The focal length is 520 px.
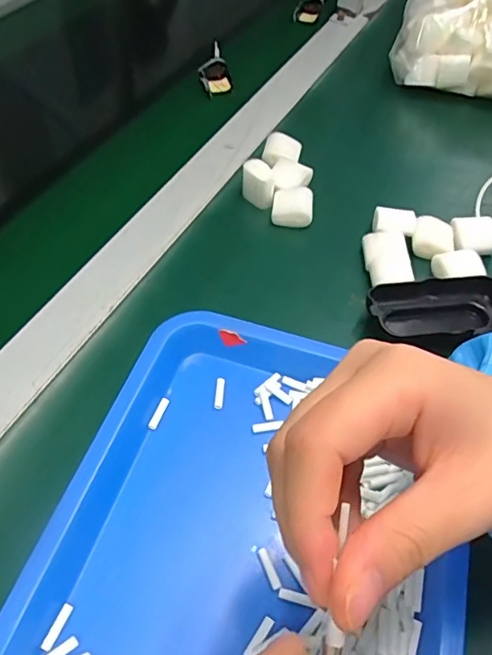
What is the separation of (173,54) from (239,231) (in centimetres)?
154.3

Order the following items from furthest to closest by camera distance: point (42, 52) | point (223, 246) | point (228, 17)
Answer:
point (228, 17), point (42, 52), point (223, 246)

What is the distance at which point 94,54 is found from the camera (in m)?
1.089

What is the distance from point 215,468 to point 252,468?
24mm

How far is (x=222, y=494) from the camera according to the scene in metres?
0.330

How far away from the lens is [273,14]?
152.5 cm

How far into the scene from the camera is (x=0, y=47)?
3.346 feet

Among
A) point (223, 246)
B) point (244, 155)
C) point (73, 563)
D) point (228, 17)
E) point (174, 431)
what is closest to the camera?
point (73, 563)

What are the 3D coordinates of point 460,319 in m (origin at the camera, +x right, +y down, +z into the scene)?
(0.175, -0.007, 0.427)

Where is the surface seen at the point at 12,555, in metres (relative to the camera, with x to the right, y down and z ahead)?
(-0.142, 0.139, 0.317)

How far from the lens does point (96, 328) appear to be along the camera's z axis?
1.326 ft

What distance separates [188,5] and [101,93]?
2.115 feet

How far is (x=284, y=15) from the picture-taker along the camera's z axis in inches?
59.26

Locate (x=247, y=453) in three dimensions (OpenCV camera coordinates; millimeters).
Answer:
(1, 83, 345)

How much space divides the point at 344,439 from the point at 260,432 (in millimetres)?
214

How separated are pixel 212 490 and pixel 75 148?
46.32 inches

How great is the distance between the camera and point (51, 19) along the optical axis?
1002mm

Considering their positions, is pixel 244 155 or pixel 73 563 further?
pixel 244 155

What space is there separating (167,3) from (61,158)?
2.203ft

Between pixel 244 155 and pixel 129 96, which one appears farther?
pixel 129 96

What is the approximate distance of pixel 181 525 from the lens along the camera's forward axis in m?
0.318

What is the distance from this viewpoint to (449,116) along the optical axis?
2.060 ft
